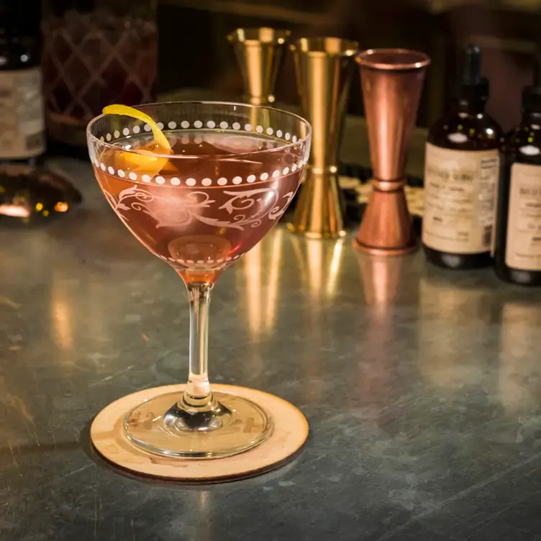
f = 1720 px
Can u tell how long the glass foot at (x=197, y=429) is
roughly 6.7 cm
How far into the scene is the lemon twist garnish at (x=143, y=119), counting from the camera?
roughly 75.8 cm
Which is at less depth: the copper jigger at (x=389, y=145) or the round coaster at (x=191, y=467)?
the round coaster
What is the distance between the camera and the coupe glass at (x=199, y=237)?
roughly 73.8 cm
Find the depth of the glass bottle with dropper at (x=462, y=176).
roughly 98.9 cm
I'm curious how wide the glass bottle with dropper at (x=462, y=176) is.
roughly 4.1 cm
